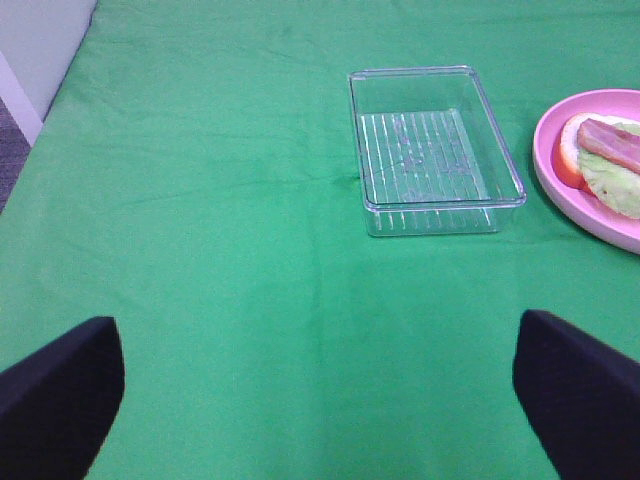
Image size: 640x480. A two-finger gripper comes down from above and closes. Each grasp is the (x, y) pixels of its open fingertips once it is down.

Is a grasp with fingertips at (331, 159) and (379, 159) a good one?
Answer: Yes

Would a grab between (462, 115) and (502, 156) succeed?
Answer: No

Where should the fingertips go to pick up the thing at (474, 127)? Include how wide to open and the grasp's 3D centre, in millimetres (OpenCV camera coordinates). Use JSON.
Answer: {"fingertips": [[450, 122], [514, 148]], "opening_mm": 68, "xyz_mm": [165, -84, 498]}

